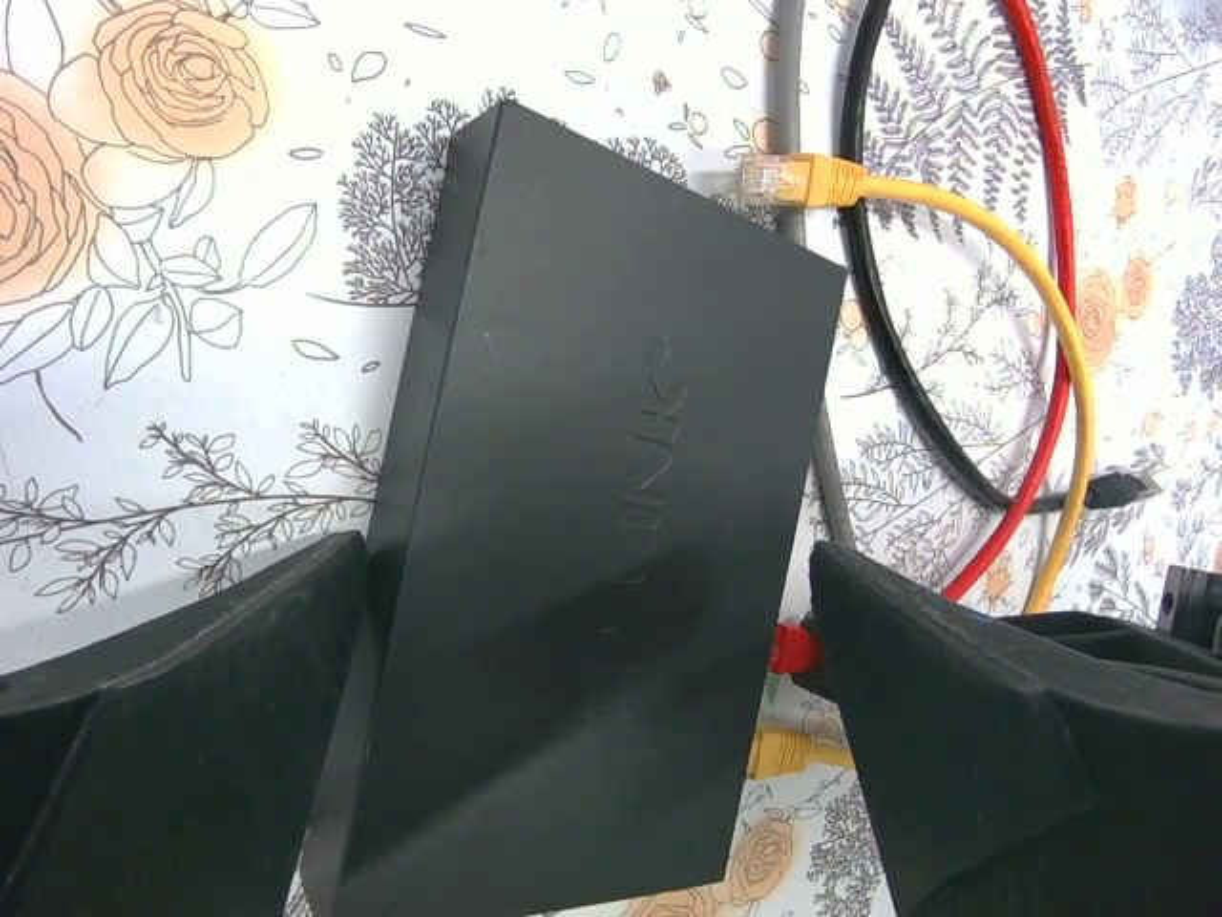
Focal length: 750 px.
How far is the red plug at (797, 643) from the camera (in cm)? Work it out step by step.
True span ≈ 1.3 cm
Opposite edges: (797, 625), (797, 673)
Span in pixels = 673 - 625 = 48 px
Depth = focal length × true span / span in pixels = 750 × 1.3 / 48 = 20.3 cm
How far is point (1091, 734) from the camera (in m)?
0.066
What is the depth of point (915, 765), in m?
0.102
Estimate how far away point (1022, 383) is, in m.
0.286
